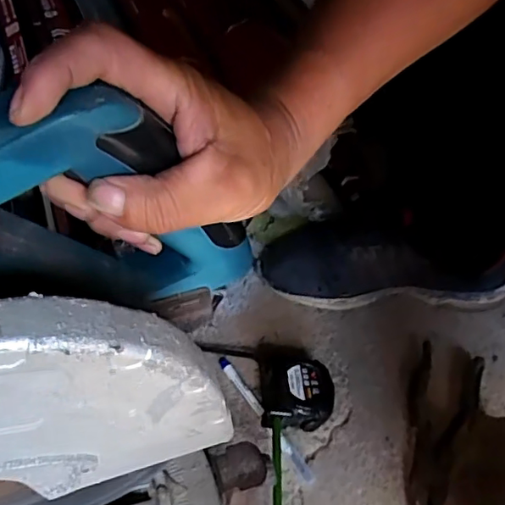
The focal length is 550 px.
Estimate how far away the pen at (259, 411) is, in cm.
54.2
